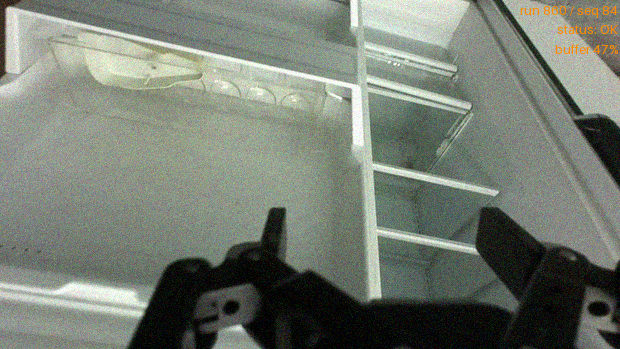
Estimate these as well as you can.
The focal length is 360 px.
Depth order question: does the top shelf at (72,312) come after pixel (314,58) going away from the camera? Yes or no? No
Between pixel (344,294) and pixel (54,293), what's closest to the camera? The closer one is pixel (344,294).
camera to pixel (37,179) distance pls That's 420 millimetres.
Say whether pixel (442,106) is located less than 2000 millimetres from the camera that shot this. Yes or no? Yes
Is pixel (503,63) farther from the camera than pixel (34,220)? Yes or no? Yes
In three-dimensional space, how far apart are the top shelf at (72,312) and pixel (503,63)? 1223 millimetres or so.
